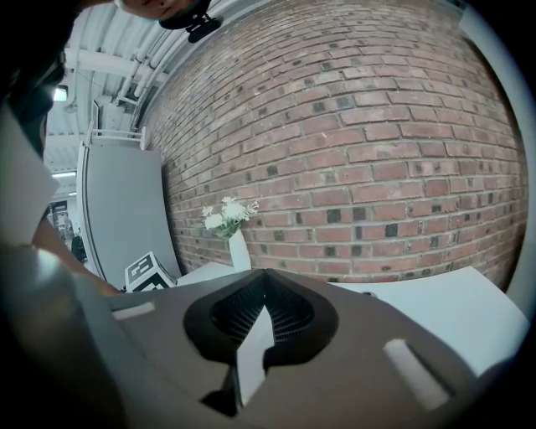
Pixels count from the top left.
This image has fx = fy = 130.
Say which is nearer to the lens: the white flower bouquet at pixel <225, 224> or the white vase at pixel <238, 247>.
The white flower bouquet.

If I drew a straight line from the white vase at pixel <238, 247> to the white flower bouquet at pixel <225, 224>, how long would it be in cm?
12.5 cm.

